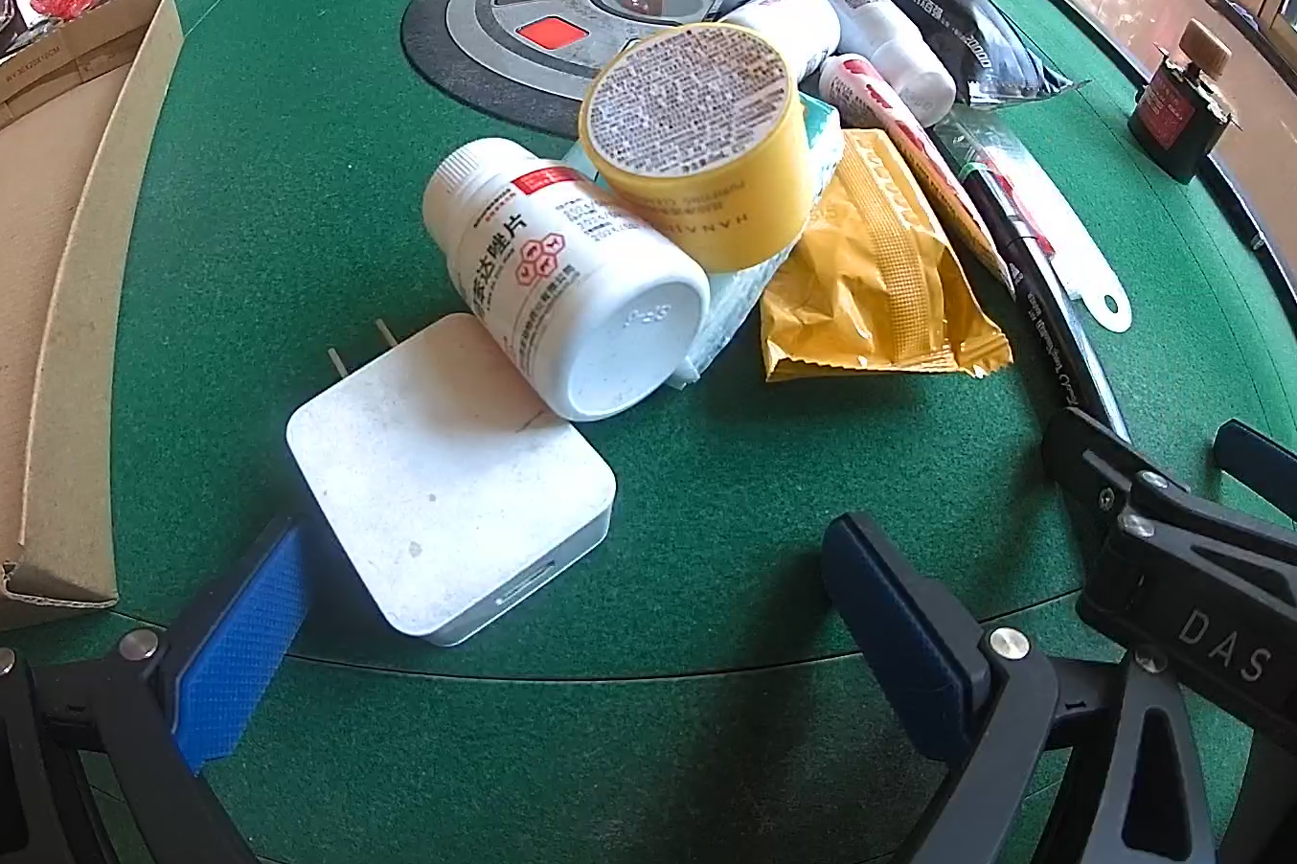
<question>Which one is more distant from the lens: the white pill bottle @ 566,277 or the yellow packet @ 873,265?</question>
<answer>the yellow packet</answer>
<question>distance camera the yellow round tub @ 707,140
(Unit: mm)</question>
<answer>about 94 mm</answer>
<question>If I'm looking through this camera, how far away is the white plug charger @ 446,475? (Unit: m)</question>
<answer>about 0.096 m</answer>
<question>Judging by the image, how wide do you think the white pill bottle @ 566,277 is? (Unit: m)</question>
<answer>about 0.031 m</answer>
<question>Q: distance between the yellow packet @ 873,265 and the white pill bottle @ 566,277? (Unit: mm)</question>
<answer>about 76 mm</answer>
